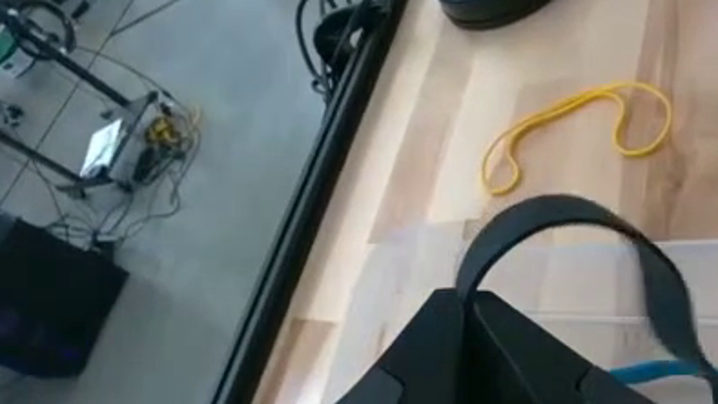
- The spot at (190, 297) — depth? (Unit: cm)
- 221 cm.
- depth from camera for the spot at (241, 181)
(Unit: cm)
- 243 cm.
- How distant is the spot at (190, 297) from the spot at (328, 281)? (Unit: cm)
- 194 cm.
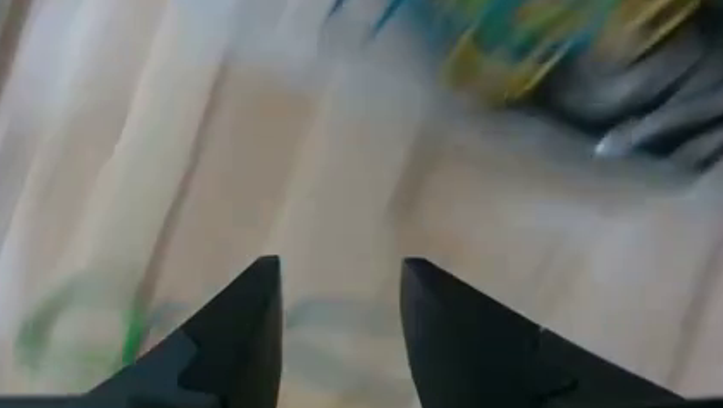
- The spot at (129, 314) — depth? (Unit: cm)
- 26 cm.
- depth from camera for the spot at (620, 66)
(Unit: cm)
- 20 cm.
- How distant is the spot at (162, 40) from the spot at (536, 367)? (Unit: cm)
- 24 cm.
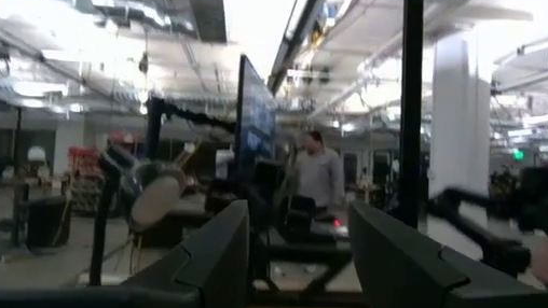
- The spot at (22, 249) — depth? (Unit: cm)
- 329 cm.
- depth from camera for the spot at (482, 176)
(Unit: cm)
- 351 cm.
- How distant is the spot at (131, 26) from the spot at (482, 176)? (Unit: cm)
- 395 cm.
